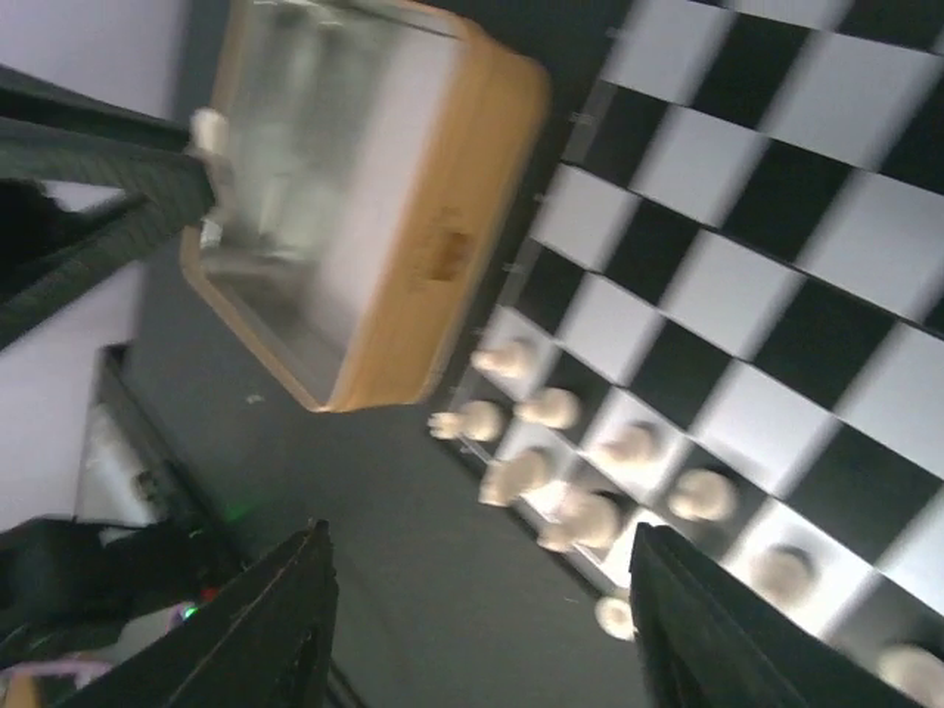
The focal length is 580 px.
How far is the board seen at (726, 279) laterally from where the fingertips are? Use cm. Right by 8 cm.
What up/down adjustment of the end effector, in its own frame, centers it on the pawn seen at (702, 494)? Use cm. Down by 5 cm.
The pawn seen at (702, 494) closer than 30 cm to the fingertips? Yes.
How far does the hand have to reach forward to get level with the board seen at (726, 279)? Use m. 0.11 m.
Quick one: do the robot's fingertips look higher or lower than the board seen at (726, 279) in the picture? Lower.
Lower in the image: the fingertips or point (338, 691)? Point (338, 691).
